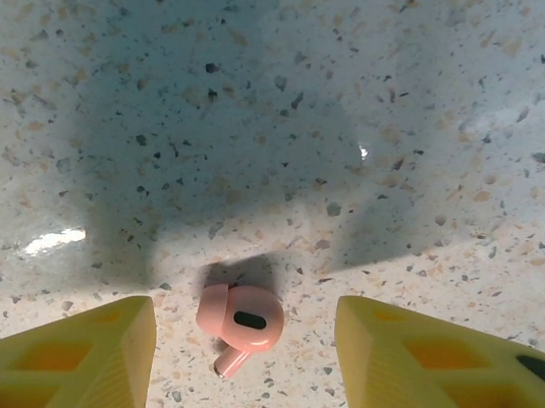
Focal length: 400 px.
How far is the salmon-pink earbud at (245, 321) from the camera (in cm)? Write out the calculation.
True size ~ 1.8 cm
Opposite edges: (211, 334), (281, 309)
Size in the image = sqrt((281 - 211)**2 + (334 - 309)**2) = 74 px
Depth = focal length * true size / size in the image = 400 * 1.8 / 74 = 9.7 cm
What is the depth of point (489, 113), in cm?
8.8
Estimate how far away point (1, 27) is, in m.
0.073
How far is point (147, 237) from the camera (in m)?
0.095
